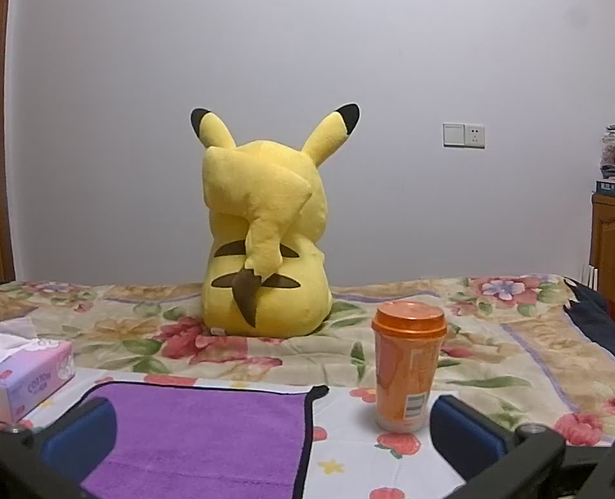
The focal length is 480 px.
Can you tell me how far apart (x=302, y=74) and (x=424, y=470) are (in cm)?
160.4

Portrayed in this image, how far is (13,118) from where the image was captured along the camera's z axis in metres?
1.819

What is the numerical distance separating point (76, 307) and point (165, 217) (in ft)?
3.045

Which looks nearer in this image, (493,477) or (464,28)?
(493,477)

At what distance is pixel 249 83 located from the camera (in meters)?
1.760

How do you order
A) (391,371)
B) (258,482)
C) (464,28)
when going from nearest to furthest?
1. (258,482)
2. (391,371)
3. (464,28)

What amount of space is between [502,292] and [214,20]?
146.6cm

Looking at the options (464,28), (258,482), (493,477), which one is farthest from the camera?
(464,28)

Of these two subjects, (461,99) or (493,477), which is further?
(461,99)

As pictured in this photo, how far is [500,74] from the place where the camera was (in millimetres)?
1691

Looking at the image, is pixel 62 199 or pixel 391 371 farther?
pixel 62 199

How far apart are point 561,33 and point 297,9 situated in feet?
3.571

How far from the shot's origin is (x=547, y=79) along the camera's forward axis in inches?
65.84

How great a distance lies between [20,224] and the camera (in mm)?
1902

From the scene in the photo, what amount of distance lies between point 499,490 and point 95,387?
60.6cm

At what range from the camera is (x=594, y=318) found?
0.871m

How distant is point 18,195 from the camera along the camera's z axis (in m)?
1.877

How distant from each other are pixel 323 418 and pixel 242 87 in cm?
151.4

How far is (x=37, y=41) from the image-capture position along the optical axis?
175.4 cm

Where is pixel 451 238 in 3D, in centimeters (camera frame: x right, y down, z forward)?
(56.5, -5.0, 181.8)

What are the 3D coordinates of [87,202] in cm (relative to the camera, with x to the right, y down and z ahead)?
(-93.0, -21.5, 186.9)

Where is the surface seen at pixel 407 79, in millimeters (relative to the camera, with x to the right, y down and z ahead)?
(387, -656, 1726)

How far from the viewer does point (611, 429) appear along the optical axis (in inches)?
18.80
